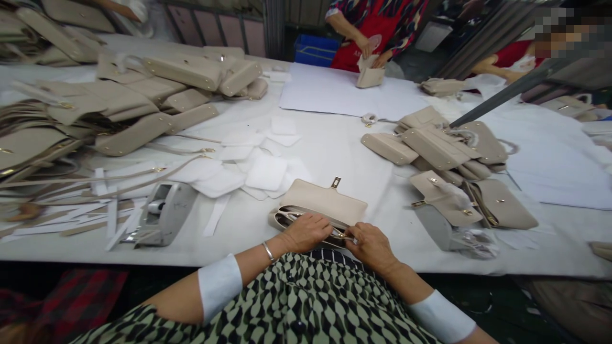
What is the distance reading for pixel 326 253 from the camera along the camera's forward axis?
32.5cm

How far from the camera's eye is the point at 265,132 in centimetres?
68.2

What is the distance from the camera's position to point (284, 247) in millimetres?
294

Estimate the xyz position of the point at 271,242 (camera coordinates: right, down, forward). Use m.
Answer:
(-0.071, 0.189, 0.297)

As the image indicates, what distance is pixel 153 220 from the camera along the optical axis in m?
0.399

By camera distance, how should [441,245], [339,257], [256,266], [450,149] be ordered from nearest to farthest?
1. [256,266]
2. [339,257]
3. [441,245]
4. [450,149]

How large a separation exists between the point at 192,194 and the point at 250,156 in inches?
9.88

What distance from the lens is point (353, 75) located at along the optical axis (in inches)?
45.79

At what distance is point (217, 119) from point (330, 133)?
1.849 ft

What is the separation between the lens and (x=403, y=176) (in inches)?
25.78

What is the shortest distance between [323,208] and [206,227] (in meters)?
0.365

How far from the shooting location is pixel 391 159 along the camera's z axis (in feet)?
2.215

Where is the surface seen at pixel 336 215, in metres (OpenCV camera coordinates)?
(0.081, 0.160, 0.407)

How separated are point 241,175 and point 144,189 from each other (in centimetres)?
24.9

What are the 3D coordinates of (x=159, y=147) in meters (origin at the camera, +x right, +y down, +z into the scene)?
(-0.575, -0.119, 0.582)

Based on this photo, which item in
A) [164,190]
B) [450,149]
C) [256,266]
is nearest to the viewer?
[256,266]

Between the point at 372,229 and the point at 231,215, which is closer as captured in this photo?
the point at 372,229

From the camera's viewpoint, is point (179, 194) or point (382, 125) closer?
point (179, 194)

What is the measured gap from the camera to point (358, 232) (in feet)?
1.086

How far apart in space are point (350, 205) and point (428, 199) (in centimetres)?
32.1

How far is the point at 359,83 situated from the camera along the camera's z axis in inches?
40.09

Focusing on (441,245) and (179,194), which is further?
(441,245)

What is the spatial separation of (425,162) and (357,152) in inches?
13.64
